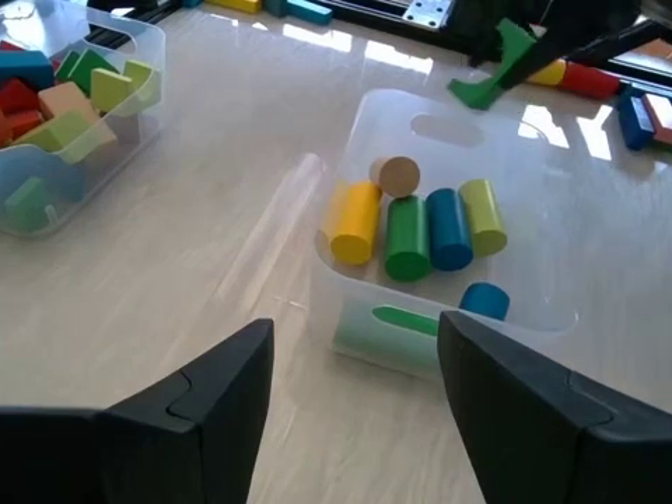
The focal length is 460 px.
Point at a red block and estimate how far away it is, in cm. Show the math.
Location: (588, 81)
Edges: (564, 75), (617, 90)
Size in pixels = sqrt((617 - 564)^2 + (90 - 75)^2) = 55 px
Real size: about 6.6 cm
Distance = focal length * real size / size in pixels = 460 * 6.6 / 55 = 55.2 cm
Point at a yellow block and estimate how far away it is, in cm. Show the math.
Location: (360, 207)
Edges: (337, 218), (377, 226)
Size in pixels = sqrt((377 - 337)^2 + (226 - 218)^2) = 41 px
Real size: about 2.9 cm
Distance = focal length * real size / size in pixels = 460 * 2.9 / 41 = 32.5 cm
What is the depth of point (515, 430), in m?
0.073
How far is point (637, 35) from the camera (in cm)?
53.1
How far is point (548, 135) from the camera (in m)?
0.481
